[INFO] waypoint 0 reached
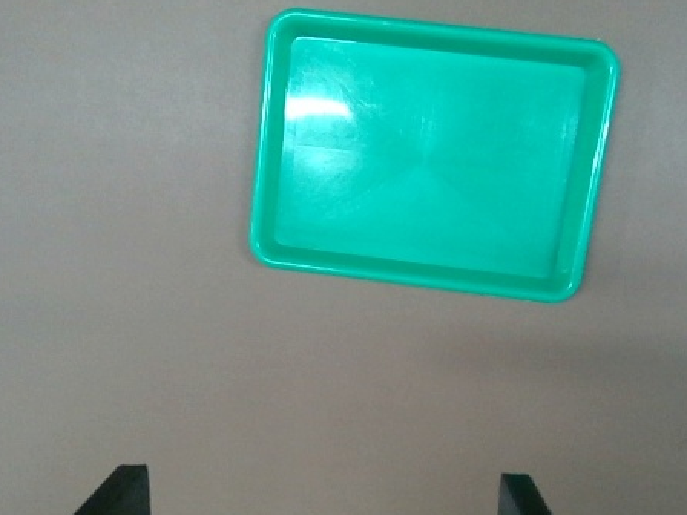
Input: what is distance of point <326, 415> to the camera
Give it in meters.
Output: 0.658 m or so.
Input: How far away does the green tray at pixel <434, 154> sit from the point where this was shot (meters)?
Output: I'd estimate 0.605 m.
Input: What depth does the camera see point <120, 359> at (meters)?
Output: Point <120, 359> sits about 0.671 m away.
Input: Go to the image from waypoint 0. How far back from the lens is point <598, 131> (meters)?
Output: 0.567 m or so.
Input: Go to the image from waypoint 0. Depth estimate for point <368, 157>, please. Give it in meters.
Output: Somewhere near 0.612 m.
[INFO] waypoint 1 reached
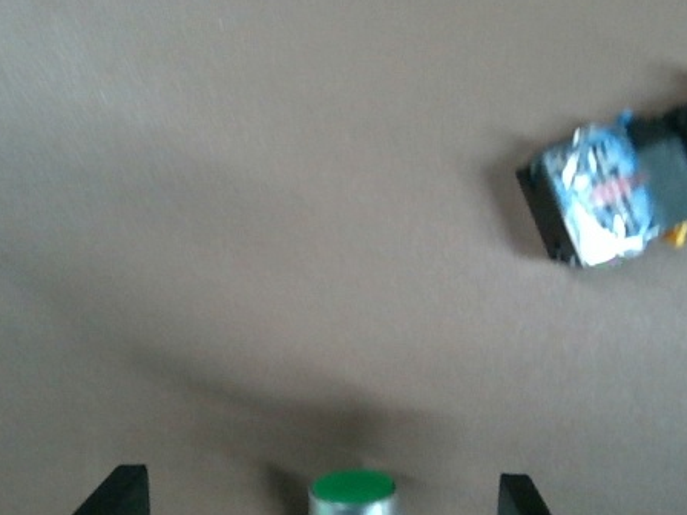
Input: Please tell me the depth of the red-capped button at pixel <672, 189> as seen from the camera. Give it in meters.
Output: About 0.163 m from the camera.
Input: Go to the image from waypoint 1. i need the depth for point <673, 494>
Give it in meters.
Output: Estimated at 0.188 m.
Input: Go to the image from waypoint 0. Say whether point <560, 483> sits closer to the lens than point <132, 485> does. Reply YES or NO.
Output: NO
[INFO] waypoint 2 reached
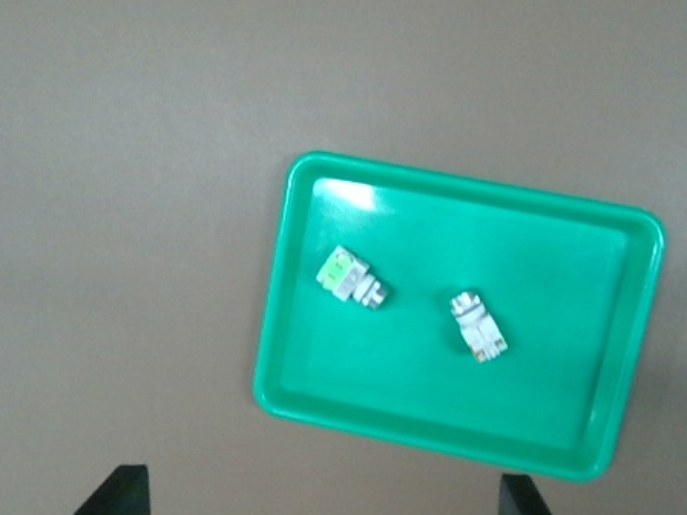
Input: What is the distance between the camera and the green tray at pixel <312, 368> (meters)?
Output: Its depth is about 0.581 m.
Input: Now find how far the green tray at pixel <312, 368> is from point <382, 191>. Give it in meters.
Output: That's roughly 0.185 m.
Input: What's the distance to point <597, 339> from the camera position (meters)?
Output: It's about 0.540 m away.
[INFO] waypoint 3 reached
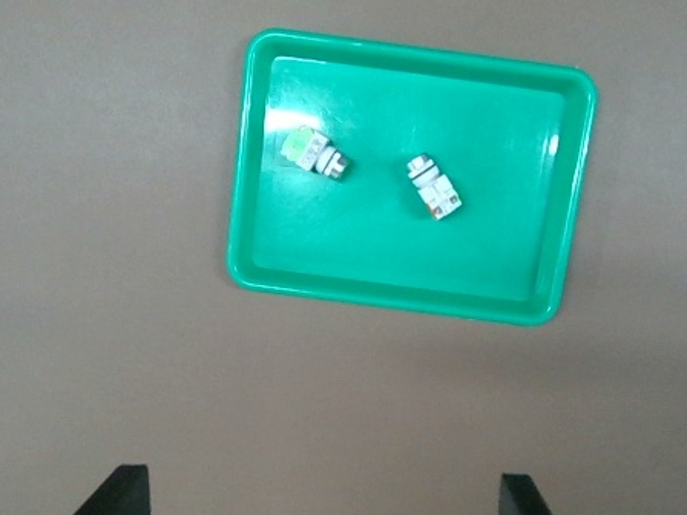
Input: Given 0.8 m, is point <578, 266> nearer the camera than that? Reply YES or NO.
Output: YES
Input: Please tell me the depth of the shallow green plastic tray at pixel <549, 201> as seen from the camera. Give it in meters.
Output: Depth: 0.597 m.
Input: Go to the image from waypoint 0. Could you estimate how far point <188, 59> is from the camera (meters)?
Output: Estimated at 0.615 m.
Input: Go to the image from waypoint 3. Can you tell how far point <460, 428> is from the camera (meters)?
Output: Maybe 0.637 m.
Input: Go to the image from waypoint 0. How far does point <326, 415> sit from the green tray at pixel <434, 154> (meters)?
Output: About 0.308 m apart.
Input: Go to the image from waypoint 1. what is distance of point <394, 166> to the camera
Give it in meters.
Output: About 0.185 m.
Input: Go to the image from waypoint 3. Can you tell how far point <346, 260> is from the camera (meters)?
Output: The depth is 0.619 m.
